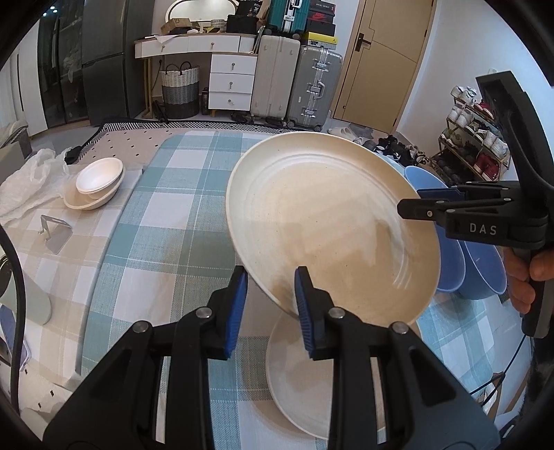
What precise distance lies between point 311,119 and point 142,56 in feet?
6.392

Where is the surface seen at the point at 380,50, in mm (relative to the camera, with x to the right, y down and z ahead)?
(1470, -2222, 1872)

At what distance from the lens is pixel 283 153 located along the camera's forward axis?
20.9cm

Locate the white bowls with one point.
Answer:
[97,183]

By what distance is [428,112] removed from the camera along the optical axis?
205.9 cm

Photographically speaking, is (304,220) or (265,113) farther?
(265,113)

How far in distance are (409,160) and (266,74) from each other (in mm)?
1822

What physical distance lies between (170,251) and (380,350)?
32.8 cm

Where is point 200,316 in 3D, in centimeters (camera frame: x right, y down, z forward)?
(-2.7, 3.9, 7.2)

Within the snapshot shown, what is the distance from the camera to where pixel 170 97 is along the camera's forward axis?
5.830ft

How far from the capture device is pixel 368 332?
6.6cm

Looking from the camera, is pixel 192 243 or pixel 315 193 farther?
pixel 192 243

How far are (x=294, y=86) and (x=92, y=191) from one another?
1.997 m

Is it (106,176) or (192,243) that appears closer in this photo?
(192,243)

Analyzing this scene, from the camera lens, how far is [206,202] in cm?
40.6

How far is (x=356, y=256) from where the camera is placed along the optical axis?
182mm

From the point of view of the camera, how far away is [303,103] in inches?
76.55

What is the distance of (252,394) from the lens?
0.193 m
